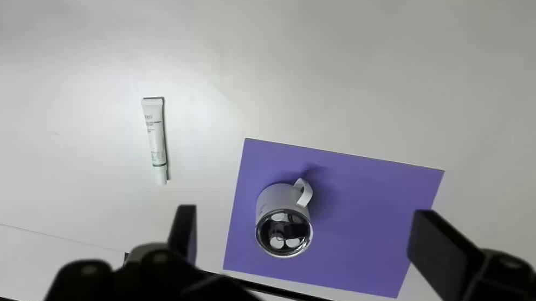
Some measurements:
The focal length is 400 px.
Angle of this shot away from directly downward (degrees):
19 degrees
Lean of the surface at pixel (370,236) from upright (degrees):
89 degrees
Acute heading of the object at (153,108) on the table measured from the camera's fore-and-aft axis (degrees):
2 degrees
